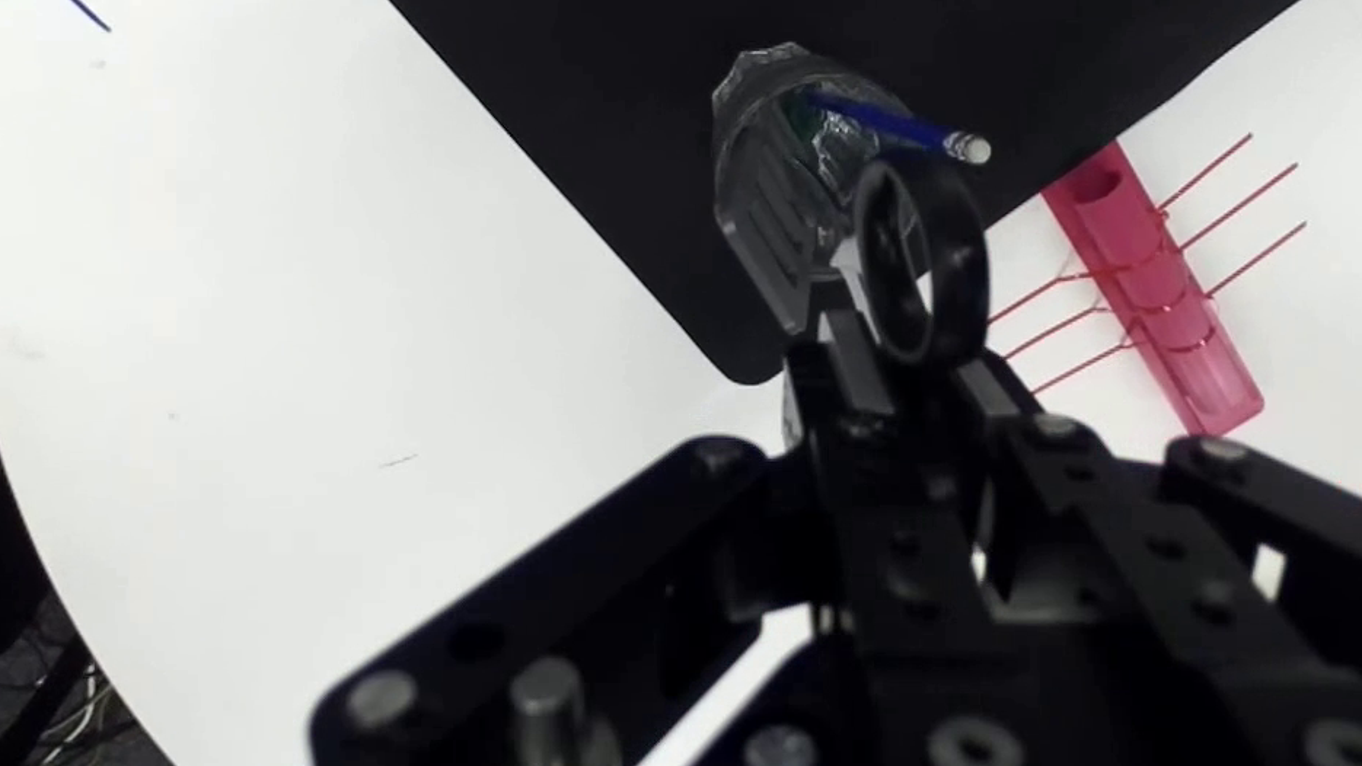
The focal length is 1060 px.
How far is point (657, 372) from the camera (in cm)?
55.1
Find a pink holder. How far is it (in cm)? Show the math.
Position in the image: (1151, 278)
Opposite edges: (1118, 319), (1194, 273)
Size in pixels = √((1194 − 1118)² + (319 − 273)²) = 89 px
Physical size ≈ 4.4 cm
Distance from the camera = focal length × physical size / size in pixels = 1060 × 4.4 / 89 = 52.4 cm
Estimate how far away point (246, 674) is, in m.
0.599
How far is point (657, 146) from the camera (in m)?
0.501
